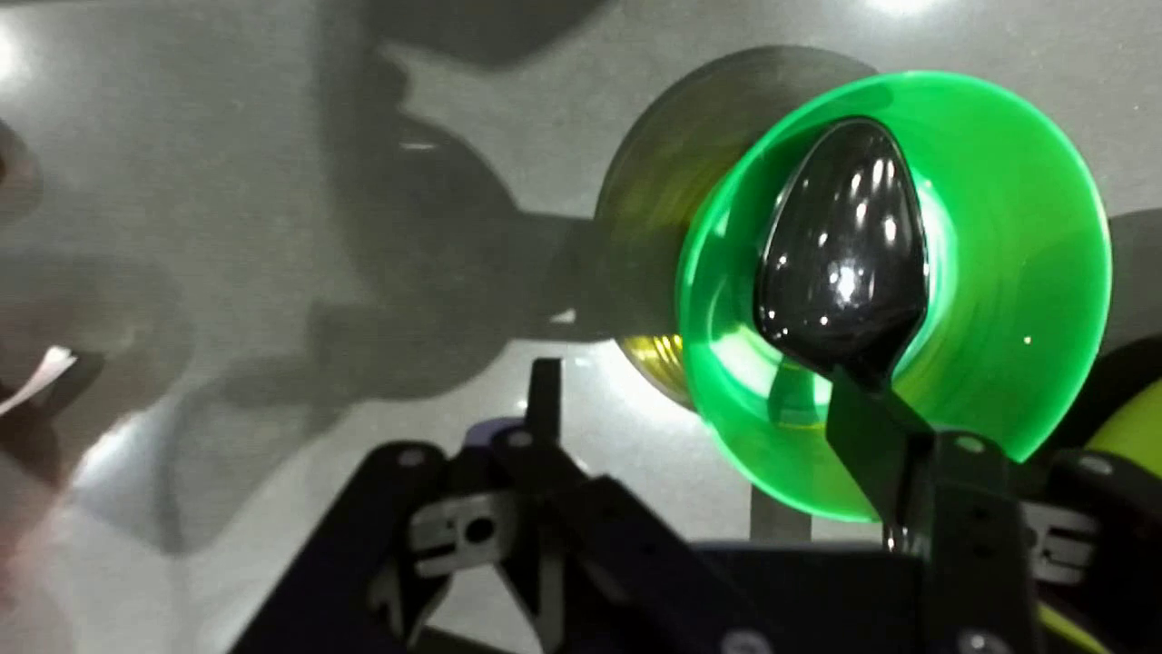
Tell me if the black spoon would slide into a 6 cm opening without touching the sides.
yes
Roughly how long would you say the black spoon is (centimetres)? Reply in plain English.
From one end to the other, the black spoon is roughly 6.5 cm.
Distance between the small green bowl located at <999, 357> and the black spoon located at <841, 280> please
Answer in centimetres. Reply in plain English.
The real-world distance between the small green bowl located at <999, 357> and the black spoon located at <841, 280> is approximately 6.4 cm.
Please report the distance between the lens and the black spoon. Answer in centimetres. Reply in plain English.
The black spoon has a depth from the camera of 17.5 cm.
